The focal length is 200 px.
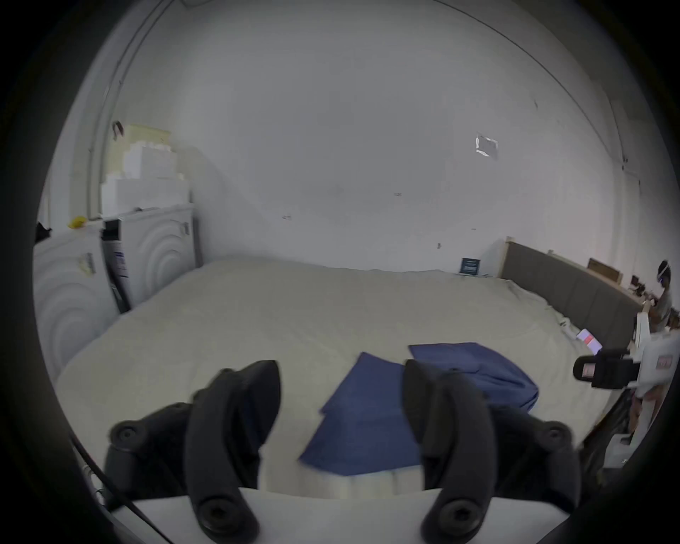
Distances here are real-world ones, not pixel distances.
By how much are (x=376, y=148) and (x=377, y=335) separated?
40.61 inches

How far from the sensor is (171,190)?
0.785 metres

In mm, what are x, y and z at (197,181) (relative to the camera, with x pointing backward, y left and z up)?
(-1020, 948, 603)

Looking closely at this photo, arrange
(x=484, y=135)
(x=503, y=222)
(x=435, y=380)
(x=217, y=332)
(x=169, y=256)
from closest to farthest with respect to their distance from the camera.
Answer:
1. (x=435, y=380)
2. (x=217, y=332)
3. (x=169, y=256)
4. (x=484, y=135)
5. (x=503, y=222)

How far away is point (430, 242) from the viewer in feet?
4.040

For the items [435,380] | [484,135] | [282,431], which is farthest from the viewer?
[484,135]

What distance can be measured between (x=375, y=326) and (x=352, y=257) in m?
0.681

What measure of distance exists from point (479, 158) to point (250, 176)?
153.1cm

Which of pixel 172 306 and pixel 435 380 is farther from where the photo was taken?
pixel 172 306

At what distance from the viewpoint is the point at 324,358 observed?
1.527 feet

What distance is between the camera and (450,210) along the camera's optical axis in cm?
116.5

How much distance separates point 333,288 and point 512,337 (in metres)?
0.767

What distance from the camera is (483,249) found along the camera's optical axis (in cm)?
126.2

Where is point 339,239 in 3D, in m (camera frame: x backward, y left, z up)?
(-1.203, 0.005, 0.198)

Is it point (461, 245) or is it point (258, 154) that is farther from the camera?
point (461, 245)

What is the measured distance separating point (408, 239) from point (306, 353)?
39.19 inches

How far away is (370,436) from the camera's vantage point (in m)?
0.278

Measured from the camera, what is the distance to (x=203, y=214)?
1098 mm

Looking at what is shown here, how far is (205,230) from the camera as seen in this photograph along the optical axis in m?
1.134

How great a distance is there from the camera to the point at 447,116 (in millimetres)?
941

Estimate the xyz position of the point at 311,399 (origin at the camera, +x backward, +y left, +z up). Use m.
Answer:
(-0.349, 0.058, -0.255)

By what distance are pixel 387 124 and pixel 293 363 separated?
1.293m

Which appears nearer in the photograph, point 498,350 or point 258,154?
point 498,350
